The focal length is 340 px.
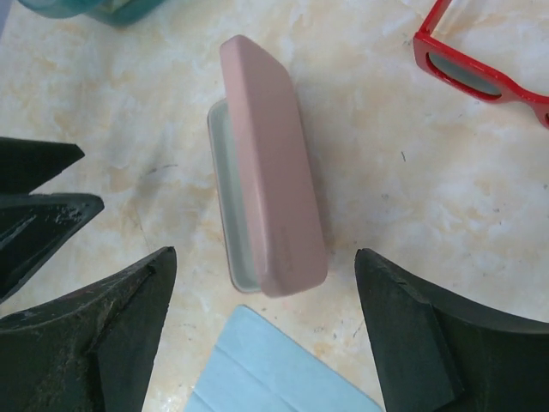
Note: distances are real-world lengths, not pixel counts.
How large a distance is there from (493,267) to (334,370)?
0.417 feet

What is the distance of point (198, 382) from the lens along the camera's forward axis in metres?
0.29

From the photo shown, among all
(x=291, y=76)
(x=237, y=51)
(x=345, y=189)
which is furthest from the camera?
(x=291, y=76)

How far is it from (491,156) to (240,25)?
23.3 centimetres

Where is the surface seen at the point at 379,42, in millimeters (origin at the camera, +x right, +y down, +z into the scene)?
(78, -124, 248)

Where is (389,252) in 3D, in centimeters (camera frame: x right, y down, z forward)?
(7.9, 3.1, 23.3)

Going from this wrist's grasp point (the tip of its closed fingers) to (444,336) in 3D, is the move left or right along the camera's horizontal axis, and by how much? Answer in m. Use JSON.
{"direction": "right", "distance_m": 0.042}

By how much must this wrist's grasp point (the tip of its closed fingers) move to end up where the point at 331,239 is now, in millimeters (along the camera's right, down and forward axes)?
(46, 3, 101)

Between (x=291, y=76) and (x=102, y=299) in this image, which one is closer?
(x=102, y=299)

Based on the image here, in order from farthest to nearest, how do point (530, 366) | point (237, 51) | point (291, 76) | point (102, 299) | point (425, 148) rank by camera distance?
point (291, 76) → point (425, 148) → point (237, 51) → point (102, 299) → point (530, 366)

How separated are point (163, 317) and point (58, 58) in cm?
42.4

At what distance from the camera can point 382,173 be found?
0.786 feet

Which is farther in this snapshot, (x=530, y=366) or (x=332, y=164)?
(x=332, y=164)

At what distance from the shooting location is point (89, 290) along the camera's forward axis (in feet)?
0.31

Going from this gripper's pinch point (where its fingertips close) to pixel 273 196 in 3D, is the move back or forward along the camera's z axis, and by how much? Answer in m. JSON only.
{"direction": "forward", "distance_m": 0.041}

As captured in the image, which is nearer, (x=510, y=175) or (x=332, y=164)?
(x=510, y=175)

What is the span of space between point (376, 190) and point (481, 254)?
0.08m

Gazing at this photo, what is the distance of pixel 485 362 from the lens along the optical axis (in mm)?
61

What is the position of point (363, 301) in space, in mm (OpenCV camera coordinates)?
(37, 39, 140)

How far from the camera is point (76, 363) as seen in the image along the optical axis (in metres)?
0.07

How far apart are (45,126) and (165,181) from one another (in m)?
0.21

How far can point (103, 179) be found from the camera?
359mm

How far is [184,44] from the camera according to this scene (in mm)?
328

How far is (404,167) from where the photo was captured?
9.19 inches

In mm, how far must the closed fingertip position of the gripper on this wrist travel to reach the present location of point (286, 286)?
41

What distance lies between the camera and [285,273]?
183 mm

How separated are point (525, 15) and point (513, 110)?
61 mm
